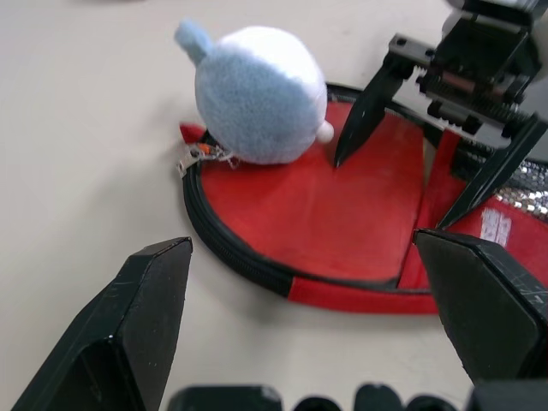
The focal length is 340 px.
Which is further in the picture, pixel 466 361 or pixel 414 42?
pixel 414 42

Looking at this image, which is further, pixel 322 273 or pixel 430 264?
pixel 322 273

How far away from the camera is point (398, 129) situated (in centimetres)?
23.4

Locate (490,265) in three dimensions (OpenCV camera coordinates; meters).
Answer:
(0.046, 0.012, 0.071)

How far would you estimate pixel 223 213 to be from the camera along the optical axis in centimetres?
19.5

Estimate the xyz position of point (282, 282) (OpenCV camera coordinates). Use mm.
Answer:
(5, 38, 172)

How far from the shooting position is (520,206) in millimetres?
188

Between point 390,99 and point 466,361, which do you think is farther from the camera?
point 390,99

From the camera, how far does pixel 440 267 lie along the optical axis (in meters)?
0.091

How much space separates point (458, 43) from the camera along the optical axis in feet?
0.594

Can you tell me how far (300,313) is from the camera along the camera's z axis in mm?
171

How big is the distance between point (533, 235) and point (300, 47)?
16.2 centimetres

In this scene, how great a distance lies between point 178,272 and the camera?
9.3 centimetres

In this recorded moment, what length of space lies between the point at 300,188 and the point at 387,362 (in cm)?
10.5

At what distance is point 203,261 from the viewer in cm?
18.5

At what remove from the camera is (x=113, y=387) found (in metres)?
0.061

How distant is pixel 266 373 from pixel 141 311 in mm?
105

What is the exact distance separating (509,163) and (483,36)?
0.224ft

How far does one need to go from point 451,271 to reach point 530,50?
6.13 inches

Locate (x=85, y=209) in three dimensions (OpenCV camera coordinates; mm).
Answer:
(-112, 1, 202)
